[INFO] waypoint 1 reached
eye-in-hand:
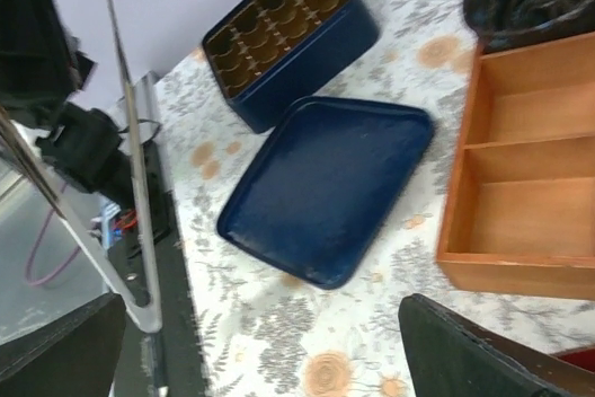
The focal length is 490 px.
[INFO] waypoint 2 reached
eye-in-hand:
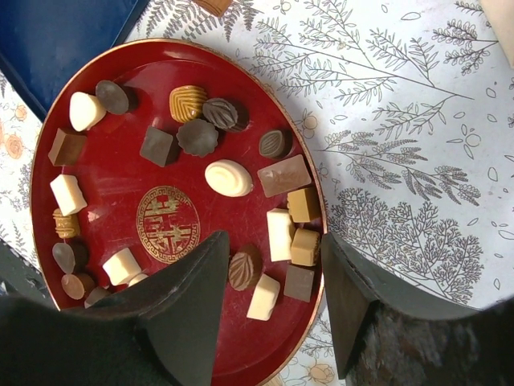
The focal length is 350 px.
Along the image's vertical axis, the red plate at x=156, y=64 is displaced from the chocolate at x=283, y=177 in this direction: up.
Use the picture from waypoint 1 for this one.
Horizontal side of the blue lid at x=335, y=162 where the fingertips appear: left
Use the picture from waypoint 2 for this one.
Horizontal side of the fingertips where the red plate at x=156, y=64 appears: left
